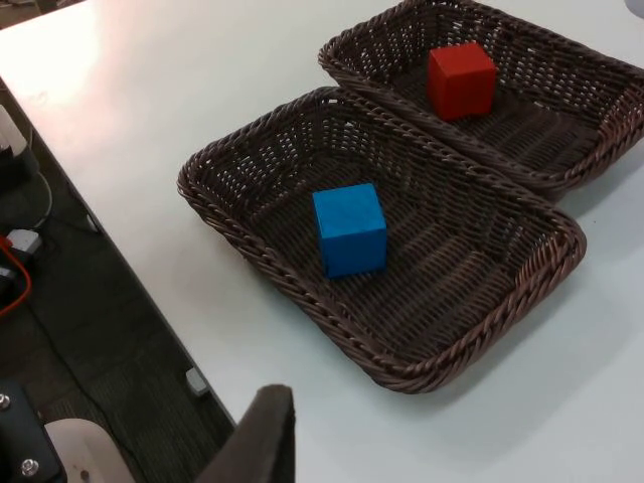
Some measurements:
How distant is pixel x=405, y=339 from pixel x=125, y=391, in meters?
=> The distance is about 1.013 m.
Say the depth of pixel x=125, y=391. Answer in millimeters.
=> It's 1310 mm away.
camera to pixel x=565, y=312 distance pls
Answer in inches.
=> Roughly 18.3 in.
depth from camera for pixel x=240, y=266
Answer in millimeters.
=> Approximately 514 mm.
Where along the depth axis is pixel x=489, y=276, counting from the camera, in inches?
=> Roughly 18.8 in.
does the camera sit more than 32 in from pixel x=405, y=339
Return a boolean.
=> false
